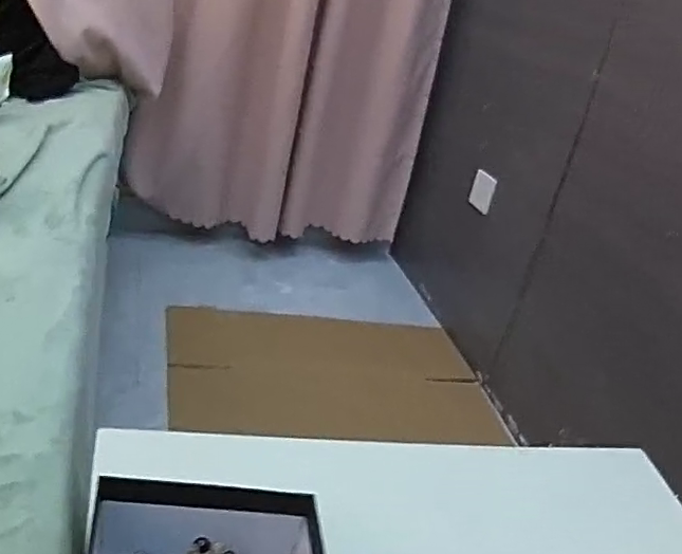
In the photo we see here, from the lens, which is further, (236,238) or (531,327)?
(236,238)

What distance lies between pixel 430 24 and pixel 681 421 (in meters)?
1.19

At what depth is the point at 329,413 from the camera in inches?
46.96

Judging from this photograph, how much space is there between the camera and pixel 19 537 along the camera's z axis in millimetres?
294

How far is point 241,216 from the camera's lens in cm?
175.9

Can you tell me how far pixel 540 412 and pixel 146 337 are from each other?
31.49 inches

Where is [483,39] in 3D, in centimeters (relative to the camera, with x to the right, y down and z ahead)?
(35.7, -61.0, 153.7)

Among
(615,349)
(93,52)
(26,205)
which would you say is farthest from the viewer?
(93,52)

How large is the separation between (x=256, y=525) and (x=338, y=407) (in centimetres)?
93.2

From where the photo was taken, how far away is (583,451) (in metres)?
0.48

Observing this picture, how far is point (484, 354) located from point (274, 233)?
664 mm

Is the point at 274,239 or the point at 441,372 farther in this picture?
the point at 274,239

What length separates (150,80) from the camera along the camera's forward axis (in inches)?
57.81

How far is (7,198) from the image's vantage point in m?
0.72

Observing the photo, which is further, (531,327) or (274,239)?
(274,239)

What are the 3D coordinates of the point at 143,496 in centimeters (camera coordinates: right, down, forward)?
(-9.0, 9.8, 27.4)

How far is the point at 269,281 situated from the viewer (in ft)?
5.40

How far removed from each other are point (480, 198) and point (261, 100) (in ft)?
1.90

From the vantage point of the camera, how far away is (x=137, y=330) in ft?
4.31

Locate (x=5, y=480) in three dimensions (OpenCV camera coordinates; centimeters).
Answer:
(-19.3, 10.9, 32.4)

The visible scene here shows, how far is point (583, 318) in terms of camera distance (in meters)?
1.11

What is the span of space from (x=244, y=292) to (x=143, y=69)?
1.967 feet

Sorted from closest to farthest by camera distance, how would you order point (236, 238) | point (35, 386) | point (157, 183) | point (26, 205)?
point (35, 386) → point (26, 205) → point (157, 183) → point (236, 238)
